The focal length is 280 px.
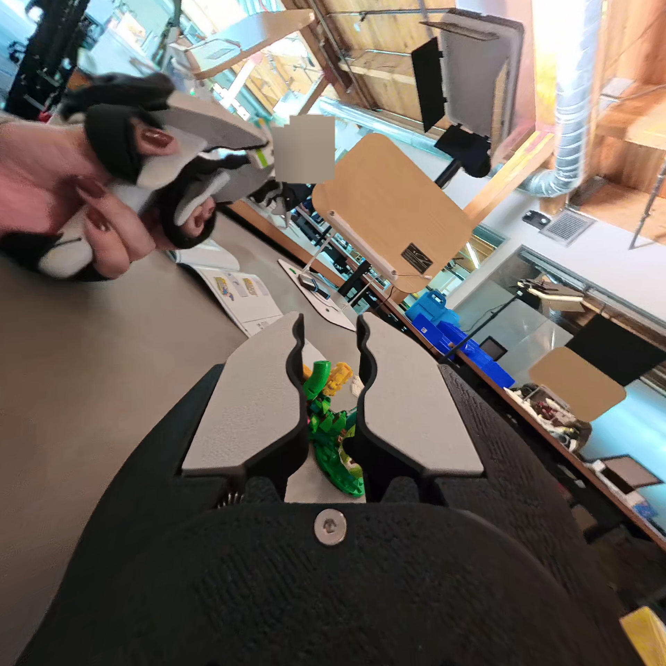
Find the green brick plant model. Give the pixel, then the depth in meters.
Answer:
[326, 414], 0.248 meters

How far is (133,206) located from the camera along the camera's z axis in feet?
0.581

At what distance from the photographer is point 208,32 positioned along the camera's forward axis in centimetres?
394.1

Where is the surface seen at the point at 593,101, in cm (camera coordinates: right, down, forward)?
(186.8, -166.2, 200.6)

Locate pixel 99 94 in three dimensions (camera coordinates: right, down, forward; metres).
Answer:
(-0.131, -0.134, 0.157)

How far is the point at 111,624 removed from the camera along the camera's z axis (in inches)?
1.56

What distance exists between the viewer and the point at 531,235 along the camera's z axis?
3711mm

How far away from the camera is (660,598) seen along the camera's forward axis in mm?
2578

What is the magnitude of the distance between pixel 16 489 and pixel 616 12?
3.421 meters

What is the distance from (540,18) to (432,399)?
324.9cm

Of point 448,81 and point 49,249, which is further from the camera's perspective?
point 448,81

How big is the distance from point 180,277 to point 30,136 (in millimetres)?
155

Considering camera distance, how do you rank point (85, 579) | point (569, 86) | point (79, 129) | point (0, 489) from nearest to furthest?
point (85, 579)
point (0, 489)
point (79, 129)
point (569, 86)

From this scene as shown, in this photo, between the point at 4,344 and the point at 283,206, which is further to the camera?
the point at 283,206

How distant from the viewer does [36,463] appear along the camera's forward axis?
0.362 ft

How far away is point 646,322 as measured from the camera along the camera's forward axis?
2.956m

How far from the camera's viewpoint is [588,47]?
172.4 cm

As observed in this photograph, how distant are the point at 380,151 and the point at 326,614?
2.500ft
